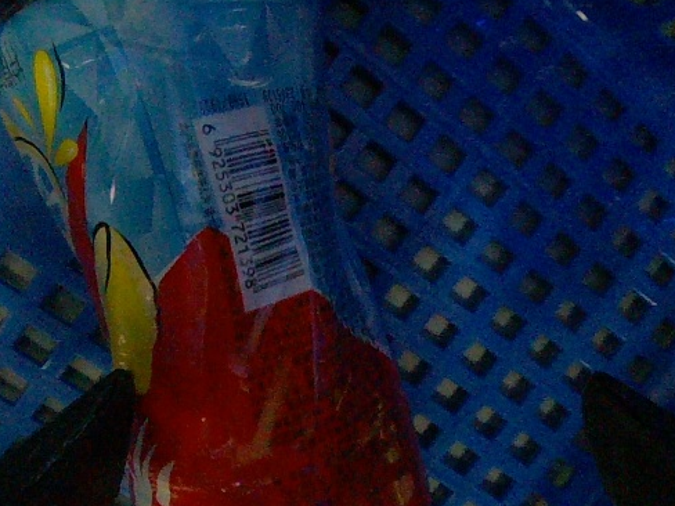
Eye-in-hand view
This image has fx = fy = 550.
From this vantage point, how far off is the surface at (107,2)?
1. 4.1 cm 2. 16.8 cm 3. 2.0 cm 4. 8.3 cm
4
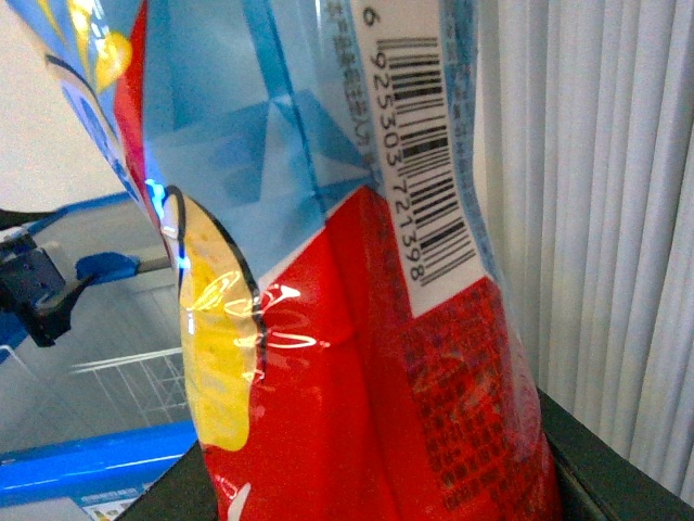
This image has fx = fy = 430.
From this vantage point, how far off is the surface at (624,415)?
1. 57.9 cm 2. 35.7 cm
1
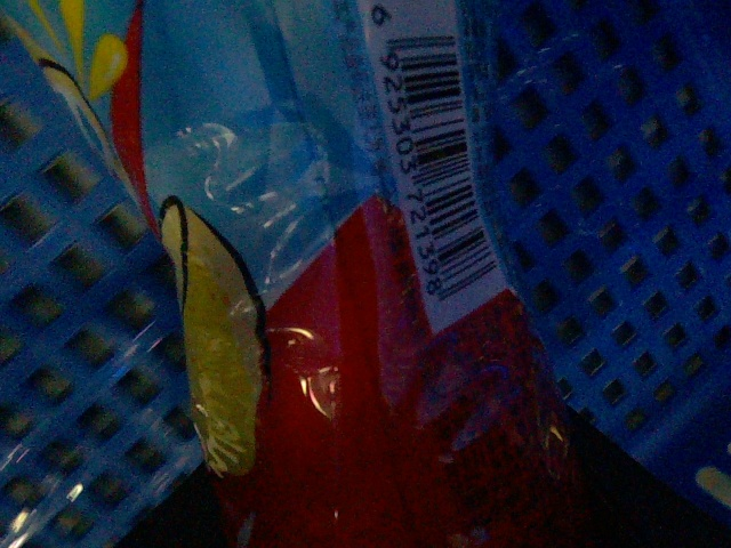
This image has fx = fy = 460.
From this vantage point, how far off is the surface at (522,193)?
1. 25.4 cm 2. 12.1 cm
2
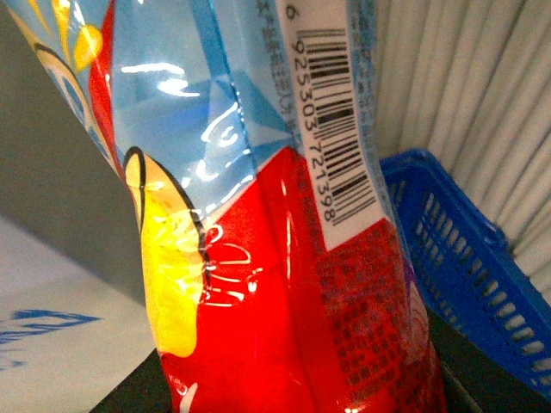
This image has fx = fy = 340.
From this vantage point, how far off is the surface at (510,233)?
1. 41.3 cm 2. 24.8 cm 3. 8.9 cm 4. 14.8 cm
1
